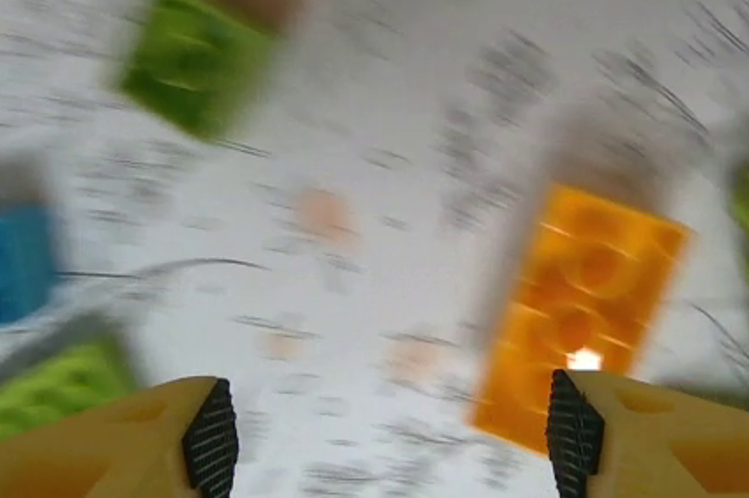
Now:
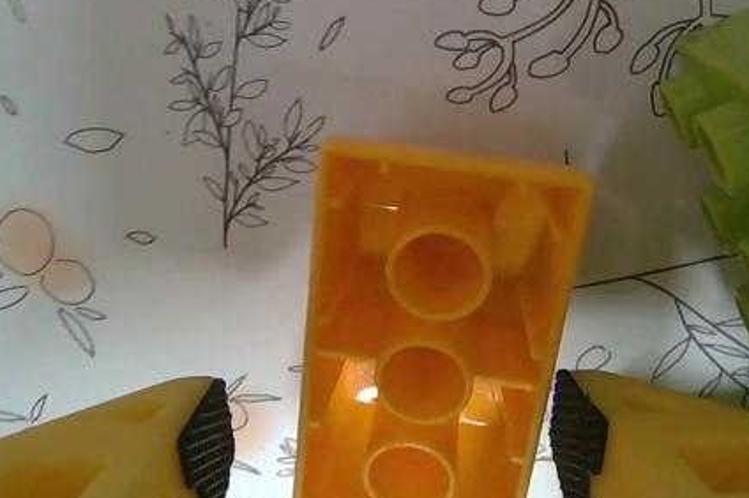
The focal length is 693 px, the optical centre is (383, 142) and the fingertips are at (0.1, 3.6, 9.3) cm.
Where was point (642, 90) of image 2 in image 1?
[718, 193]
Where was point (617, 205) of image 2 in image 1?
[692, 258]
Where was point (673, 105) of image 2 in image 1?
[736, 203]
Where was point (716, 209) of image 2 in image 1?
out of view
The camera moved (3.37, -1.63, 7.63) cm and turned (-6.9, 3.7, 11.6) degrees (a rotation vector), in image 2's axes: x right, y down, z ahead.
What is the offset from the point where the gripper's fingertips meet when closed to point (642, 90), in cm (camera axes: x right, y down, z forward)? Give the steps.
Match in image 1: (718, 193)
Lens distortion: small
With the camera's turn undone = (718, 193) rotated by (6.9, -3.7, -11.6) degrees = (661, 47)
Shift in y = 47 - 90 = -43 px
Pixels from centre = 47 - 142 = -95 px
Depth = (focal length · move down - pixels from centre · move ahead) / shift = (693 · (-1.63) - (-95) · 7.63) / (-43) = (-1129.59 - (-724.85)) / (-43) = -404.74 / (-43) = 9.4 cm
Right of the camera = (x - centre x) · depth / focal length = (642 - 383) · 9.4 / 693 = 3.5 cm
Down from the camera = (y - centre y) · depth / focal length = (90 - 142) · 9.4 / 693 = -0.7 cm
Offset = (right, down, depth) - fingertips = (3.5, -0.7, 9.4) - (0.1, 3.6, 9.3) = (3.4, -4.3, 0.1) cm
Between the fingers? no
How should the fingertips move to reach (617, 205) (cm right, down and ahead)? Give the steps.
Match in image 1: (692, 258)
Lens distortion: small
With the camera's turn undone = (692, 258) rotated by (6.9, -3.7, -11.6) degrees = (646, 114)
Shift in y = 114 - 205 = -91 px
Pixels from centre = 114 - 142 = -28 px
Depth = (focal length · move down - pixels from centre · move ahead) / shift = (693 · (-1.63) - (-28) · 7.63) / (-91) = (-1129.59 - (-213.64)) / (-91) = -915.95 / (-91) = 10.1 cm
Right of the camera = (x - centre x) · depth / focal length = (617 - 383) · 10.1 / 693 = 3.4 cm
Down from the camera = (y - centre y) · depth / focal length = (205 - 142) · 10.1 / 693 = 0.9 cm
Offset = (right, down, depth) - fingertips = (3.4, 0.9, 10.1) - (0.1, 3.6, 9.3) = (3.3, -2.7, 0.8) cm
Between the fingers? no
